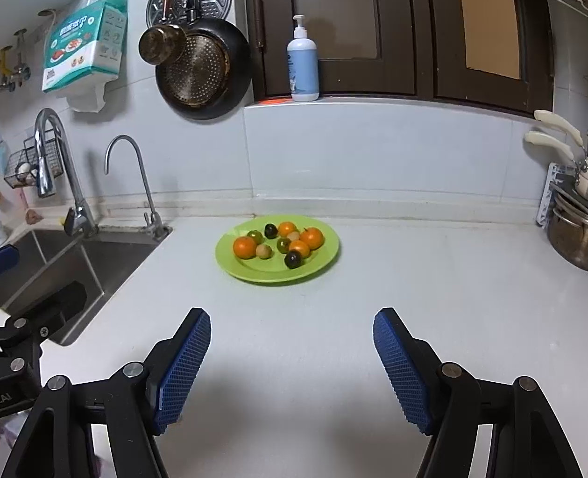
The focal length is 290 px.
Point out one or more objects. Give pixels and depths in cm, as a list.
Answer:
- soap bottle (302, 61): 48.6 cm
- steel sink (68, 267): 54.6 cm

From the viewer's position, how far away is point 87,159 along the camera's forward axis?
67.1cm

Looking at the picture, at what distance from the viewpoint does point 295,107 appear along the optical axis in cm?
53.3

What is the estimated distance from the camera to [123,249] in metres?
0.594

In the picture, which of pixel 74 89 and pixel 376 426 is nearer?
pixel 376 426

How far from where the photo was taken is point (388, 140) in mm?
537

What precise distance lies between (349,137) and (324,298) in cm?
32.9

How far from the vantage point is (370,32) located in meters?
0.494

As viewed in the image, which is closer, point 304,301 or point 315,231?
point 304,301

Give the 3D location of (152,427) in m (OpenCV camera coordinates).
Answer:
(-0.038, 0.052, 0.060)

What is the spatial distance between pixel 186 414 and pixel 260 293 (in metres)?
0.214

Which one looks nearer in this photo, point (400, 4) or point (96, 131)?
point (400, 4)

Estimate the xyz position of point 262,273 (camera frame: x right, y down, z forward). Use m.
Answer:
(-0.049, 0.055, 0.451)

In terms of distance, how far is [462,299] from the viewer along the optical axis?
37.4 centimetres

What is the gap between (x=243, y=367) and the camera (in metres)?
0.312

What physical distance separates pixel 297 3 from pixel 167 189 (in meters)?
0.555

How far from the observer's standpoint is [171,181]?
2.191 feet

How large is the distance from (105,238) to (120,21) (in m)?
0.561
